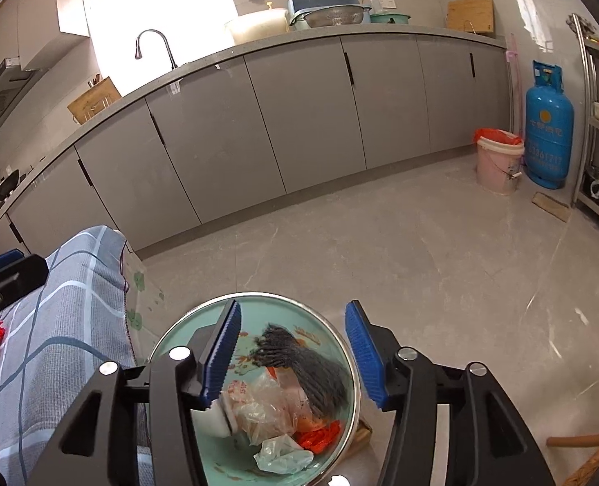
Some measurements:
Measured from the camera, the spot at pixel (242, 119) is 909 mm away.
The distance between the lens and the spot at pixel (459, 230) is 811 mm.
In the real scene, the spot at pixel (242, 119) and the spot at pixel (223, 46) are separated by 728 mm, point to point.
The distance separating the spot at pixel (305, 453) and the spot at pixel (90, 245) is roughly 450 mm.
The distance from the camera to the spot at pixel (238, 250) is 1044 mm.
